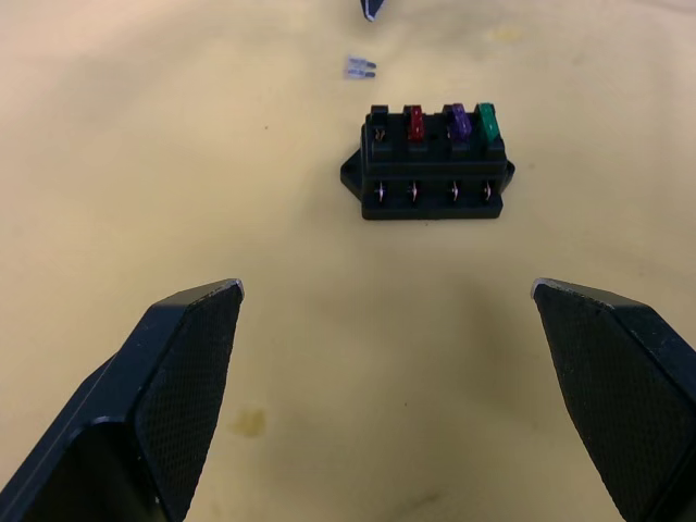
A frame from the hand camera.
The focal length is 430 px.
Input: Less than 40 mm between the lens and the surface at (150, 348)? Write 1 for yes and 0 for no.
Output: 0
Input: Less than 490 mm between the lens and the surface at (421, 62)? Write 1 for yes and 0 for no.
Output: 1
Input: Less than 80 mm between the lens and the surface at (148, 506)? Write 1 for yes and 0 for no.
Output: 1
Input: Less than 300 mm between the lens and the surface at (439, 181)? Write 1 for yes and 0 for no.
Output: 1
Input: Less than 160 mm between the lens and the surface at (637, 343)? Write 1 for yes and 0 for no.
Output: 1
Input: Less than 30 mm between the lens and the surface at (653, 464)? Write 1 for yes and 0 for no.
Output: 0
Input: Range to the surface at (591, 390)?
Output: 79 mm
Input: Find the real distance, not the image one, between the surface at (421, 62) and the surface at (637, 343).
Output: 190 mm
